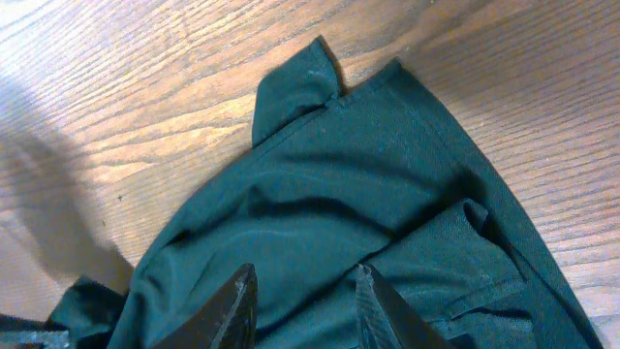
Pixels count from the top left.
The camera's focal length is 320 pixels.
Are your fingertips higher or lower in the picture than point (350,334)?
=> higher
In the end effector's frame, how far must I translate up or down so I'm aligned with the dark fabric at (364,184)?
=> 2.6 cm down
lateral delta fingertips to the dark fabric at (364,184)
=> 3.9 cm to the right
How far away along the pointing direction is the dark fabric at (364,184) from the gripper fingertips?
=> 12.3 cm
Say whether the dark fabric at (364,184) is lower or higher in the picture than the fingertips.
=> higher
